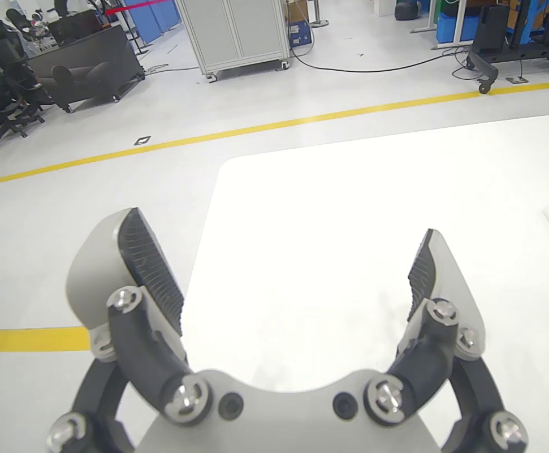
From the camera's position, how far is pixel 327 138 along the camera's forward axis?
180.5cm

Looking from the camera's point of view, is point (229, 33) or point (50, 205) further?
point (229, 33)

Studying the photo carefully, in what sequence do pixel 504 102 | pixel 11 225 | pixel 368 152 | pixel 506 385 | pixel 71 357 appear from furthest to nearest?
pixel 11 225
pixel 504 102
pixel 71 357
pixel 368 152
pixel 506 385

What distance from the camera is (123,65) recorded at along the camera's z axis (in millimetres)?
3434

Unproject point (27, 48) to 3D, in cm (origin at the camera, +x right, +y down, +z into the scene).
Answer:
(-323.5, -231.2, 340.2)

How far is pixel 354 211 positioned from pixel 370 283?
0.104 metres

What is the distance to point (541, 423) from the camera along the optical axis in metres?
0.172

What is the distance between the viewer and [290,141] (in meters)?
1.880

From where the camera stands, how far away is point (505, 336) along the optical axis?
0.703 ft

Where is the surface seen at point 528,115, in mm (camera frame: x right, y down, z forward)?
(1614, -708, 1504)

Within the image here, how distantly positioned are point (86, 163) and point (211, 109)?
1.156m

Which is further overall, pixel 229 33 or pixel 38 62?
pixel 38 62

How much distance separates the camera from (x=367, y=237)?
31.4 centimetres

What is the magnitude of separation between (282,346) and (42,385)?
51.27 inches

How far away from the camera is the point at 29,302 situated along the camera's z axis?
138.0 centimetres

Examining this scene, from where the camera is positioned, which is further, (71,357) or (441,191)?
(71,357)

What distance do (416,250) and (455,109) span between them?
197.2cm

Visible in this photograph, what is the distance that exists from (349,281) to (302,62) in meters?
3.295

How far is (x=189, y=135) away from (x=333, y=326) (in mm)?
2287

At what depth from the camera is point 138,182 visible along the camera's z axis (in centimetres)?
191.9

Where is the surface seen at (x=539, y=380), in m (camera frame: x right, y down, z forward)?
(0.211, 0.124, 0.189)

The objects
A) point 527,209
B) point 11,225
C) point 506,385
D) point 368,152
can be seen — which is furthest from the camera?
point 11,225

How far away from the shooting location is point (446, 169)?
14.02 inches
